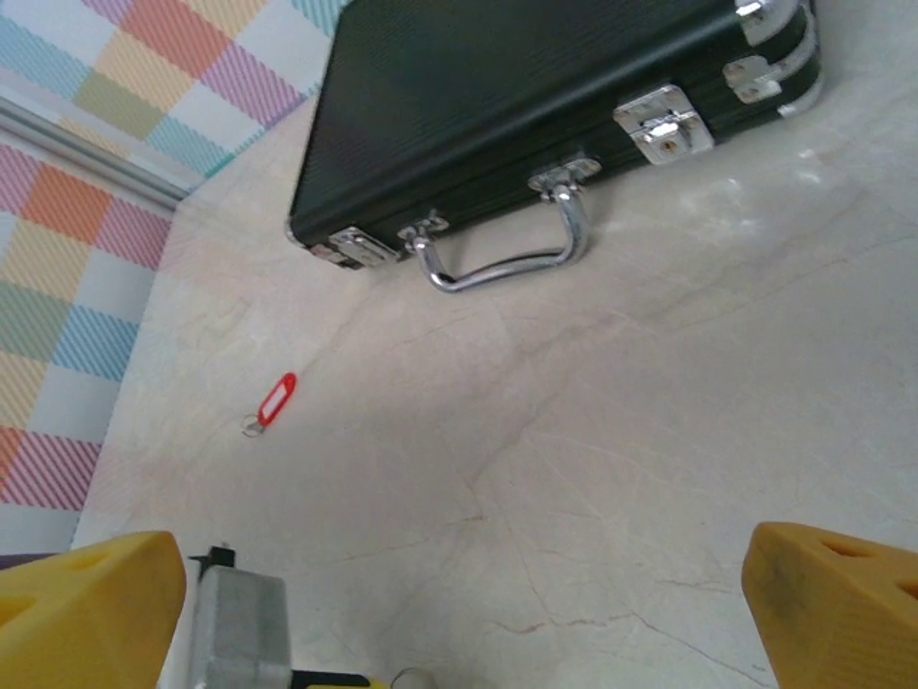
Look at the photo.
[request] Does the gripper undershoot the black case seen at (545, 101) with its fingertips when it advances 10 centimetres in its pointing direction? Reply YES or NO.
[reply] YES
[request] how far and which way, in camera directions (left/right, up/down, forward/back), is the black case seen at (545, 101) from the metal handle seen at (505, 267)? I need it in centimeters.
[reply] 1.1 to the right / 6.1 up / 6.2 back
